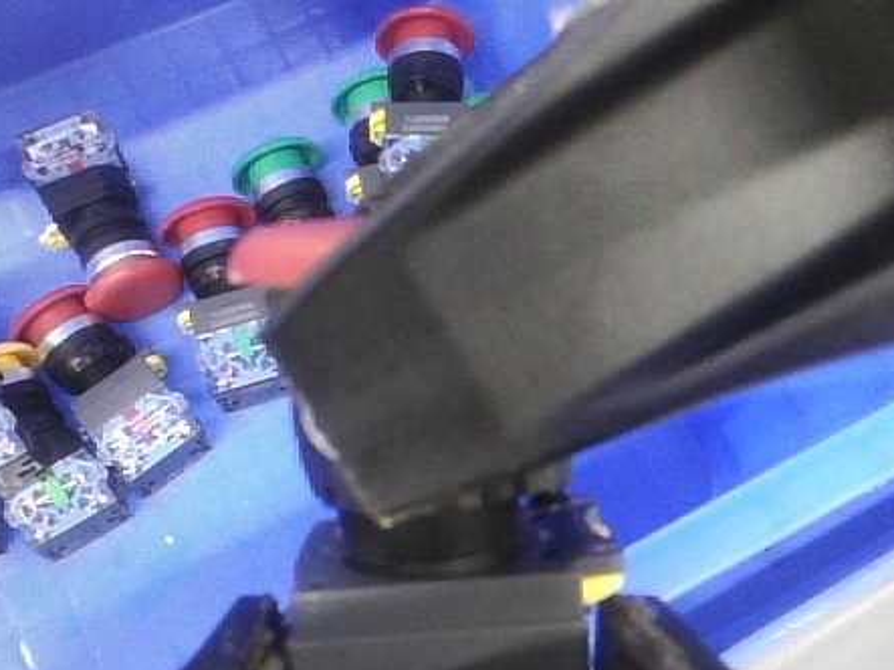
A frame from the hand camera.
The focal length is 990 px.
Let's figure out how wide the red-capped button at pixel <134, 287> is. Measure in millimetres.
roughly 34 millimetres
